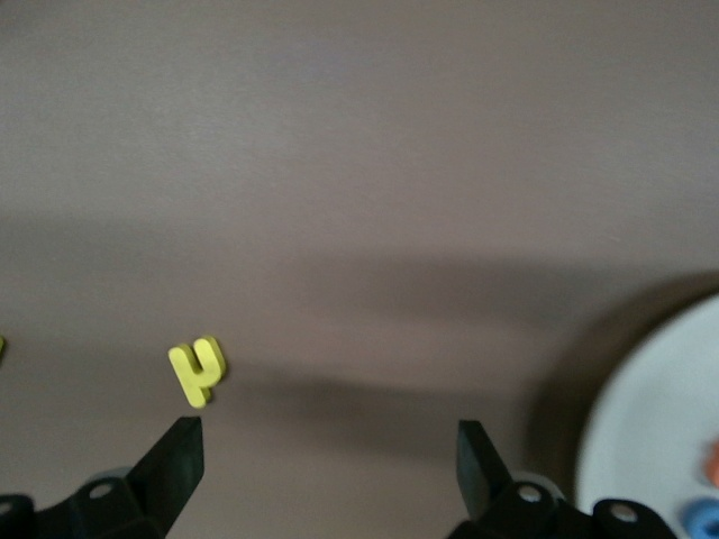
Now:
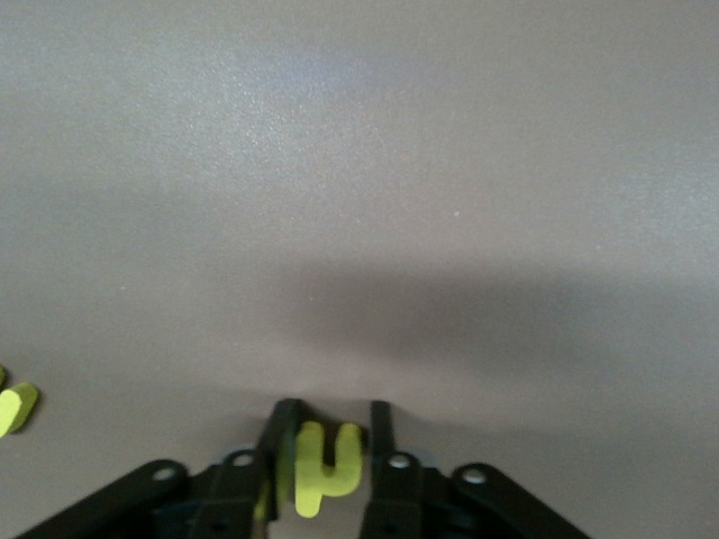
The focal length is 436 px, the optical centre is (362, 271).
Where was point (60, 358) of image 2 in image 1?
[15, 314]
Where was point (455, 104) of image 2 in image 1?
[263, 109]
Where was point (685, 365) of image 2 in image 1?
[446, 276]
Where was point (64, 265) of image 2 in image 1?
[10, 247]
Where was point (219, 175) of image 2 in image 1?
[110, 173]
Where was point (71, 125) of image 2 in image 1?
[1, 146]
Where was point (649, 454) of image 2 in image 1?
[431, 341]
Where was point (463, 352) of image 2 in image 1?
[293, 281]
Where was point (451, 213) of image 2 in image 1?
[271, 185]
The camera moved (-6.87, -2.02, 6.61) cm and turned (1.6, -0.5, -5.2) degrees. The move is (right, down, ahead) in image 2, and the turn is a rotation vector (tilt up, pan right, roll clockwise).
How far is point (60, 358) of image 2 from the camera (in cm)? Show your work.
Same point in image 1: (15, 314)
Lens distortion: small
Without the rotation = (15, 314) rotated by (-1.6, 0.5, 5.2) degrees = (17, 295)
Parallax in y = 295 − 358 = -63 px
Pixels from centre = 295 − 271 = 24 px
Depth = (focal length × move down − pixels from centre × move ahead) / parallax = (436 × (-2.02) − 24 × 6.61) / (-63) = (-880.72 − 158.64) / (-63) = -1039.36 / (-63) = 16.5 cm
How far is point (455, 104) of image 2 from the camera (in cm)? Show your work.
Same point in image 1: (263, 109)
Lens distortion: small
Without the rotation = (263, 109) rotated by (-1.6, 0.5, 5.2) degrees = (282, 115)
Parallax in x = 282 − 455 = -173 px
Pixels from centre = 282 − 362 = -80 px
Depth = (focal length × move right − pixels from centre × move ahead) / parallax = (436 × (-6.87) − (-80) × 6.61) / (-173) = (-2995.32 − (-528.8)) / (-173) = -2466.52 / (-173) = 14.3 cm
